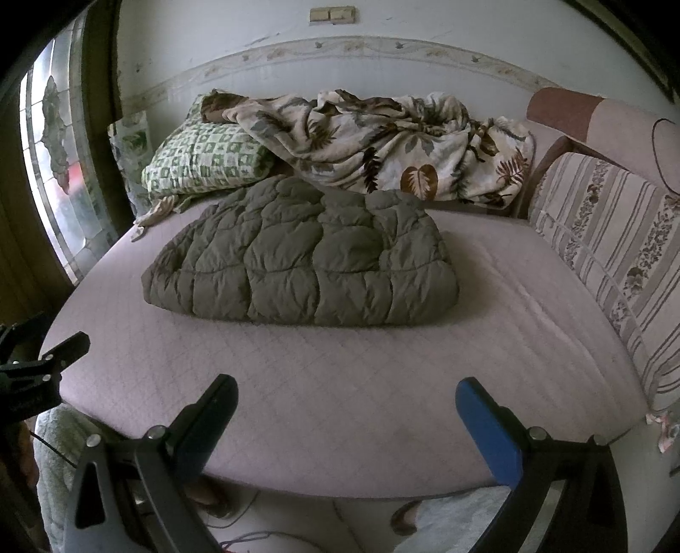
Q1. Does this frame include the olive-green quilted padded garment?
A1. yes

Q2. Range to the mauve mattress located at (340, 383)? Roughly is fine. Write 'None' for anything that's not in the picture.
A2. Maybe 0.32 m.

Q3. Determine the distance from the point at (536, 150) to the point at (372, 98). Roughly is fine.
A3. Somewhere around 0.58 m.

